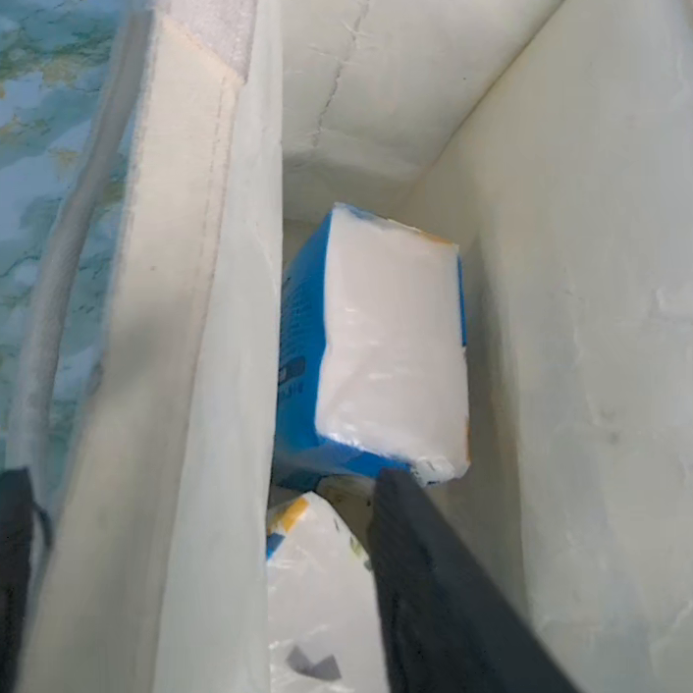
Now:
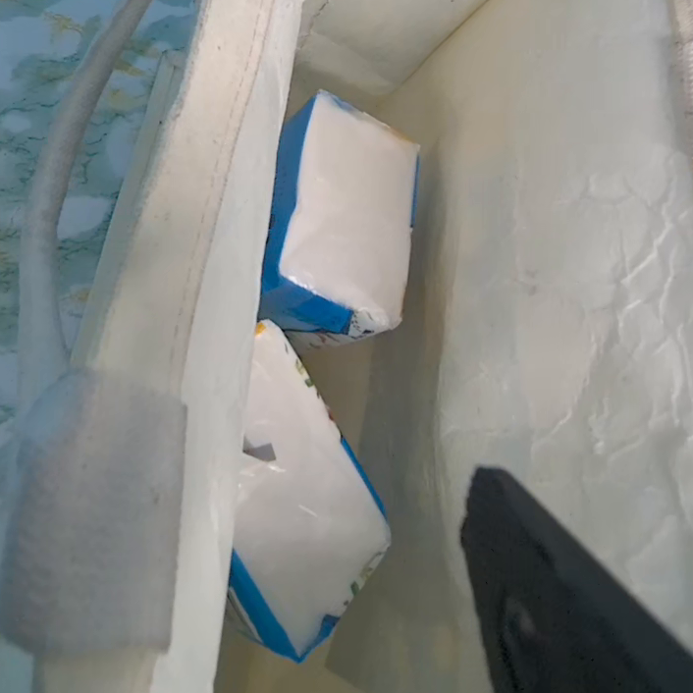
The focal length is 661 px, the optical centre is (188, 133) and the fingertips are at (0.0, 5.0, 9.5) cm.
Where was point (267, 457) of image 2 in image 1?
[330, 676]
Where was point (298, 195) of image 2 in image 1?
[327, 333]
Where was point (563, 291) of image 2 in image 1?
[651, 438]
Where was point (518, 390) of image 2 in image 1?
[619, 569]
